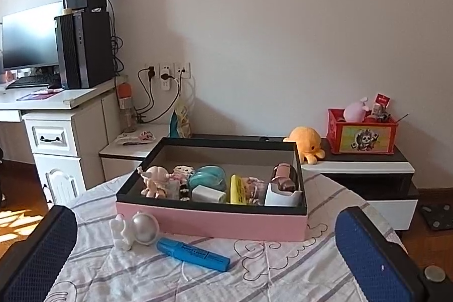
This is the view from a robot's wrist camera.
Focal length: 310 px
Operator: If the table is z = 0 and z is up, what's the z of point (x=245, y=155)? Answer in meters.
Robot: 0.02
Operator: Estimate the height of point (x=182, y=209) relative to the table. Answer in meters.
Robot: 0.04
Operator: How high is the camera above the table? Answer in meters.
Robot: 0.29
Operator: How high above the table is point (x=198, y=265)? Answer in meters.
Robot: 0.00
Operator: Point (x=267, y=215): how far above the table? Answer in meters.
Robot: 0.04
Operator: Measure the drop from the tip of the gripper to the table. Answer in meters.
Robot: 0.22
